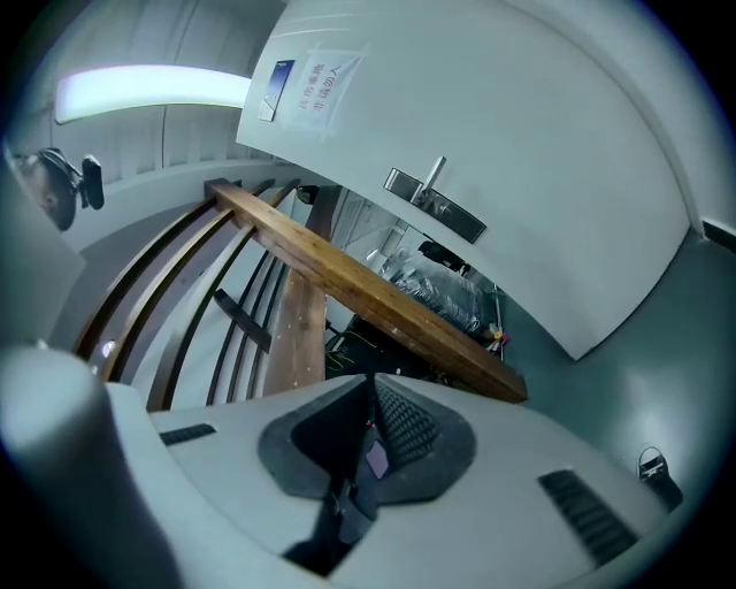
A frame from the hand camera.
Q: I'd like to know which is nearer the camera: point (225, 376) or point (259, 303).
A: point (225, 376)
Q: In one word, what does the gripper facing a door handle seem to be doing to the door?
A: Opening
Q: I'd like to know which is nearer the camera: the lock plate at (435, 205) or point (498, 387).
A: the lock plate at (435, 205)
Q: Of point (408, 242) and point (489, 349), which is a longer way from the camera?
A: point (408, 242)
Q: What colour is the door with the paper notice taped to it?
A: The door is white.
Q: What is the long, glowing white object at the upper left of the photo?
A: A ceiling light
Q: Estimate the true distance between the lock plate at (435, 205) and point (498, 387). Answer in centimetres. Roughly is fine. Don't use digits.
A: eighty-nine centimetres
